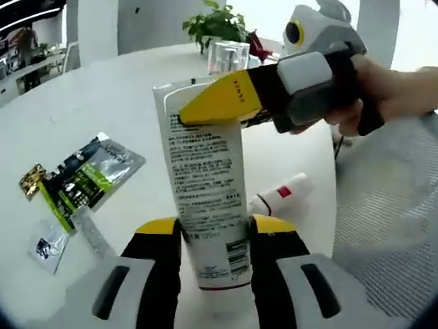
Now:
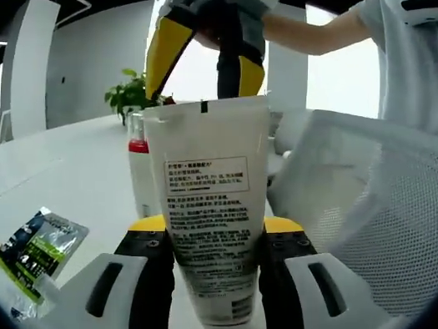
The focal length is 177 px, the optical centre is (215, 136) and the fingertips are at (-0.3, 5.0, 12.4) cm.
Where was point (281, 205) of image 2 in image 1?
[346, 175]
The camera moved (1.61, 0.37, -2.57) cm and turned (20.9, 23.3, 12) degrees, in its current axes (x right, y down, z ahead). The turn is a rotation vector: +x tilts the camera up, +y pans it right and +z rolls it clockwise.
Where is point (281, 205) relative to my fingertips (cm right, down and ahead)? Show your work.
Same point in image 1: (346, 175)
Lens distortion: too large to triangulate
Depth ~ 28.8 cm
Right of the camera ~ 12.0 cm
Down from the camera ~ 12.7 cm
Offset = (right, down, depth) - fingertips = (12.0, 12.7, 28.8) - (-0.3, 5.0, 12.4) = (12.3, 7.7, 16.4) cm
If I closed now, would that point be between the fingertips? no
